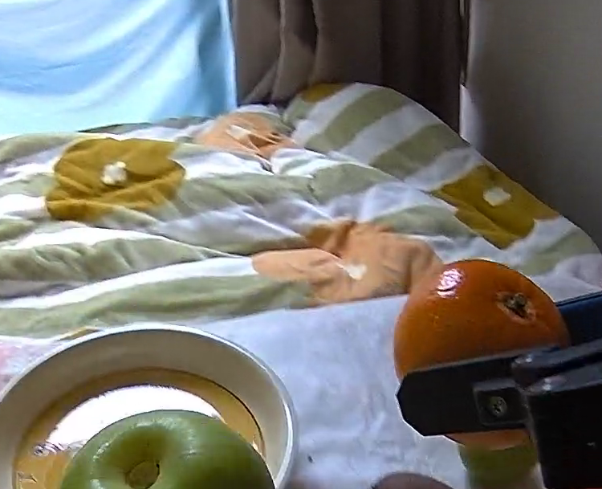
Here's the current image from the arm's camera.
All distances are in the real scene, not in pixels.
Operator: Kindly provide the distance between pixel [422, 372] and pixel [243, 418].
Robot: Approx. 250 millimetres.
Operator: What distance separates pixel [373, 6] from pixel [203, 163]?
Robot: Approx. 668 millimetres.
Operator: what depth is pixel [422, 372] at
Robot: Approx. 152 millimetres.
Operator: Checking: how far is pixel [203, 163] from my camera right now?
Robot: Approx. 1037 millimetres.
